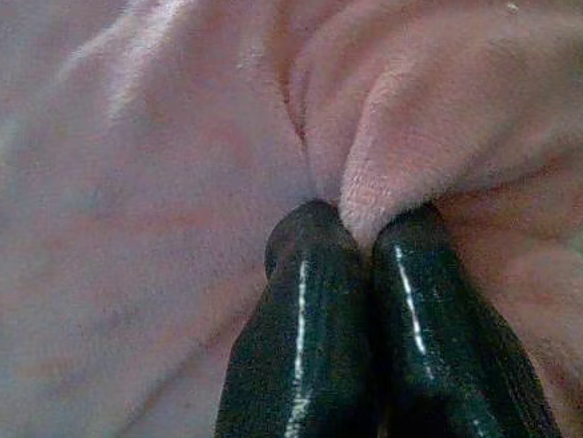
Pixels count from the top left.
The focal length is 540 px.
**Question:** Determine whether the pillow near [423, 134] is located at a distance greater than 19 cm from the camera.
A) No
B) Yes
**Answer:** A

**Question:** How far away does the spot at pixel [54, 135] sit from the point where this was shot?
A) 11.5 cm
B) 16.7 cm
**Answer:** A

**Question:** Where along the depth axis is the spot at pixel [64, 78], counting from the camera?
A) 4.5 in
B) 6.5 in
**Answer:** A

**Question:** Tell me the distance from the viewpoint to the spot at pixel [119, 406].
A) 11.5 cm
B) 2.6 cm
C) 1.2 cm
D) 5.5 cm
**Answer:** A

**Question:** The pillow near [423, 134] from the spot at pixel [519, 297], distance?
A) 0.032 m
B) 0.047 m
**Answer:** A

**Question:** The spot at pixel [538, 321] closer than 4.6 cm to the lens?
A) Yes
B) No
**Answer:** B

